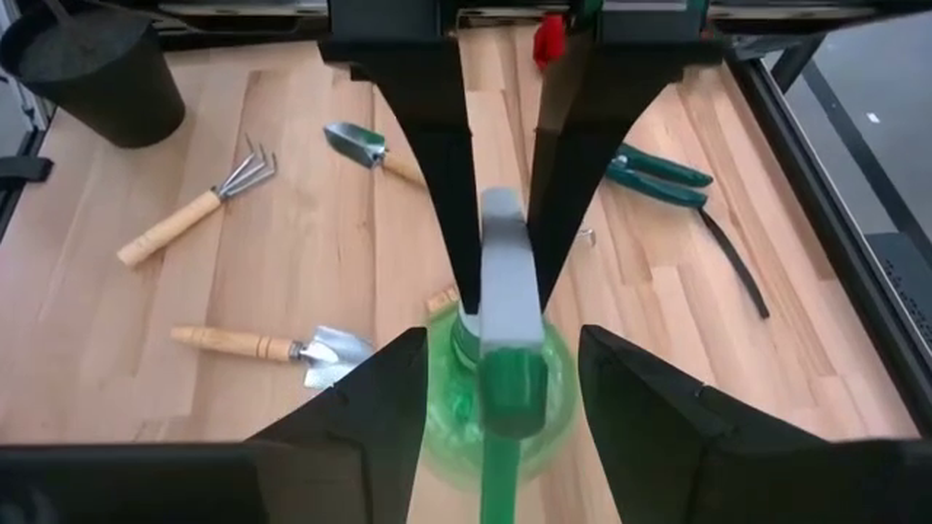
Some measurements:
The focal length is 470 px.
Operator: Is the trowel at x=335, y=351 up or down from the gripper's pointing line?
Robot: The gripper should go down.
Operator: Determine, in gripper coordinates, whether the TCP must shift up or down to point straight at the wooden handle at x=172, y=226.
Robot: Move the gripper down.
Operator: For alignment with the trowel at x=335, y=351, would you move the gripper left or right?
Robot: Left, judging by the image.
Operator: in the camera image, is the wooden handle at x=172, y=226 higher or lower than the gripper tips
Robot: In the camera image, the wooden handle at x=172, y=226 appears higher than the gripper tips.
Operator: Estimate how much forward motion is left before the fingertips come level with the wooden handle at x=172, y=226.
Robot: Looks like 29.5 centimetres.
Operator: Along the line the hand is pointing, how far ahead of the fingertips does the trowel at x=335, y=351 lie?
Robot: About 21.3 centimetres.
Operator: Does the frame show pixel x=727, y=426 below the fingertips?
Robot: Yes.
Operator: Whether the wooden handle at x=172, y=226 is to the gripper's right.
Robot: No.
